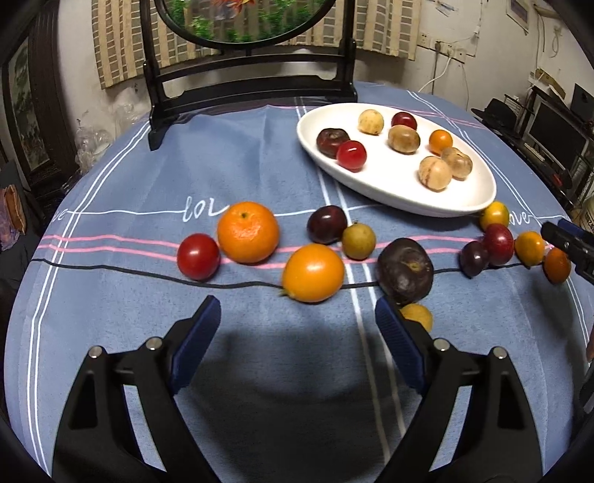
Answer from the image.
> If the dark wrinkled fruit at 405,267 and the orange fruit at 248,233 were both pushed leftward across the camera's view, which of the orange fruit at 248,233 or the dark wrinkled fruit at 405,267 would be in the lead?
the orange fruit
> To tow the dark wrinkled fruit at 405,267 over to the orange fruit at 248,233, which way should the robot drag it, right or left?
left
